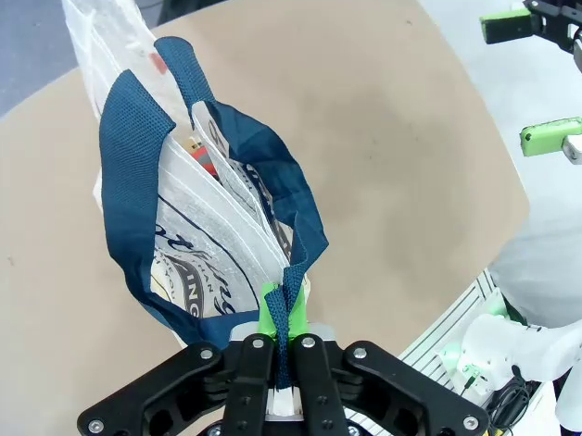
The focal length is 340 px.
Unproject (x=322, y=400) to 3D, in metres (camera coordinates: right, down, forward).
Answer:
(0.009, 0.051, 0.084)

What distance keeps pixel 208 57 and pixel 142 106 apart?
0.348 meters

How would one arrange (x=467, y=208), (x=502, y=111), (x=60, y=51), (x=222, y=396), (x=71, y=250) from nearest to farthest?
1. (x=222, y=396)
2. (x=71, y=250)
3. (x=467, y=208)
4. (x=502, y=111)
5. (x=60, y=51)

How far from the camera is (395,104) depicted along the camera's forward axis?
0.498 m

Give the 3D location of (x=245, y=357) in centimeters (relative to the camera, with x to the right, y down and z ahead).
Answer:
(-1.5, 4.5, 10.2)

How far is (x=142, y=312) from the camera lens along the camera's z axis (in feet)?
1.212

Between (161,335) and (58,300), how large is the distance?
14.0cm

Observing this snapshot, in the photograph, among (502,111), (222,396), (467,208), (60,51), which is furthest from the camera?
(60,51)

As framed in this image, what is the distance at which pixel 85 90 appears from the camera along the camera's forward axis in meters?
0.362

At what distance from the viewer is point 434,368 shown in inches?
23.12

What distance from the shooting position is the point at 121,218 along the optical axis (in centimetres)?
14.8

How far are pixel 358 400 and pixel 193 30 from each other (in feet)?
1.563

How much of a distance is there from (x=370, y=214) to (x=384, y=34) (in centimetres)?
31.5

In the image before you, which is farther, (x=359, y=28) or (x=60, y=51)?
(x=60, y=51)

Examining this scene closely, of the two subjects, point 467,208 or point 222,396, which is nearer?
point 222,396

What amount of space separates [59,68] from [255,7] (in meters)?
1.077

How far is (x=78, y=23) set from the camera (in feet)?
0.455

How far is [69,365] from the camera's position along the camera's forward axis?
333 millimetres

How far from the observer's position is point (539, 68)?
52.7 centimetres

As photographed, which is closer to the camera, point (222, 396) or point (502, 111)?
point (222, 396)

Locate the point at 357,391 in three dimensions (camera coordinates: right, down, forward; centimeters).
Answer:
(2.3, 6.0, 10.4)

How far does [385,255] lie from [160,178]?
0.394 meters

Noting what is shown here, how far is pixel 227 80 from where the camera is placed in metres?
0.420
